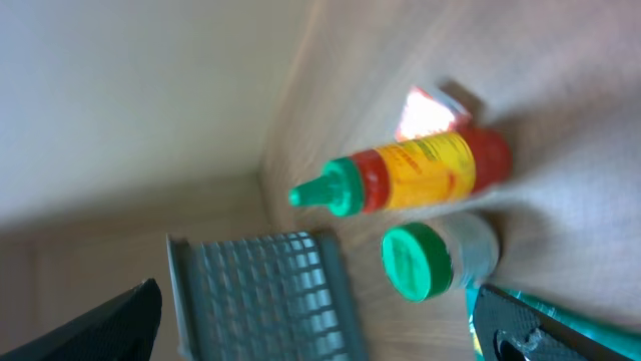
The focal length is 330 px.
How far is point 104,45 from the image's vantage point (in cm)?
48.9

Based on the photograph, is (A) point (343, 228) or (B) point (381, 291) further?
(A) point (343, 228)

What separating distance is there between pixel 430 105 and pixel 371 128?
141 mm

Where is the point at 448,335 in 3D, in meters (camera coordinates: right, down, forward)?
(0.148, 0.176, 0.364)

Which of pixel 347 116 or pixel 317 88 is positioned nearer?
pixel 347 116

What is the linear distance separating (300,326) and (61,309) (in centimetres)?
72.3

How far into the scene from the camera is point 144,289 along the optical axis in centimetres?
8.7

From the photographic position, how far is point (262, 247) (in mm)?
551

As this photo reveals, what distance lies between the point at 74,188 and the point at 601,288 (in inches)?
39.38

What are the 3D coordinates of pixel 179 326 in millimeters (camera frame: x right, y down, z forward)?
(-190, 202, 444)

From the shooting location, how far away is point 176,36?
0.518 metres

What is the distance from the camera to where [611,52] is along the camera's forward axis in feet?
0.637

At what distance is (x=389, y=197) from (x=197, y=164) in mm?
787

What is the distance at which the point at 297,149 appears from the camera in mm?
696

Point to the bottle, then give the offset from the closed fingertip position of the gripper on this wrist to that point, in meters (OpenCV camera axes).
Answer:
(421,171), offset (0.072, -0.040, 0.131)

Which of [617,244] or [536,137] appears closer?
[617,244]

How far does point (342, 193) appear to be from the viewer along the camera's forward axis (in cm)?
21.4

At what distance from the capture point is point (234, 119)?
770mm
